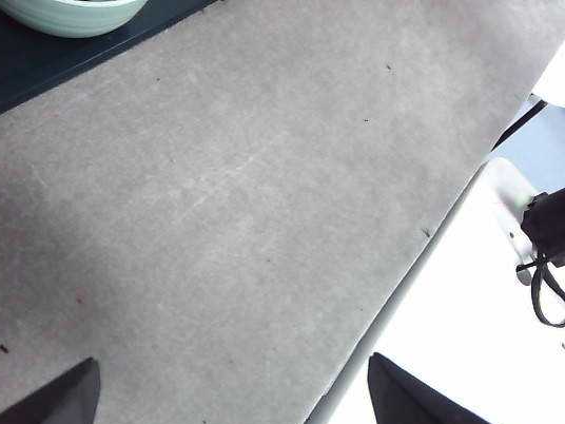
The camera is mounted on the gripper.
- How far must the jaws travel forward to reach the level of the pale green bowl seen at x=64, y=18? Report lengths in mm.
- 184 millimeters forward.
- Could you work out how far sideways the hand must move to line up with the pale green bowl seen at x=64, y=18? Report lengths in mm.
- Should be 93 millimeters left.
